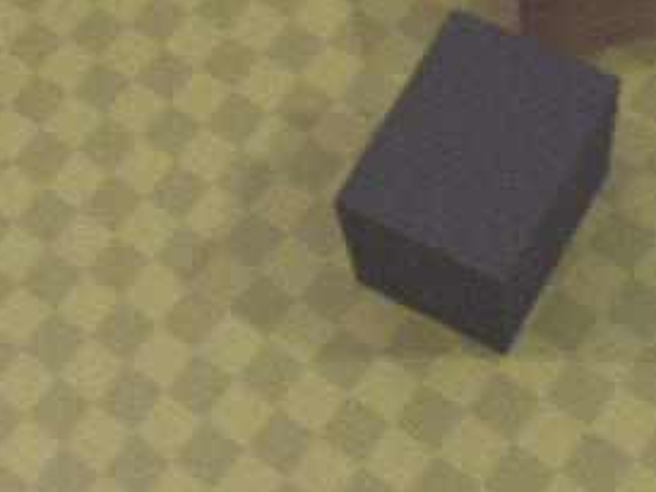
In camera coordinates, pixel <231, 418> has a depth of 0.274 meters.
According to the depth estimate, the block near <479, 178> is 0.243 meters from the camera.
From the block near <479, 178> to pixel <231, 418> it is 0.072 meters.
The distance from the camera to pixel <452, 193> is 0.243 meters.
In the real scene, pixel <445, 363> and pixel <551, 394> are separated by 0.021 meters, point to point.
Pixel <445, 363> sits 0.273 meters from the camera.
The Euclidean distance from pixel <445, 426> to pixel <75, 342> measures 0.079 meters.
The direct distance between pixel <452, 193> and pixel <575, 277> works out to 0.046 meters.
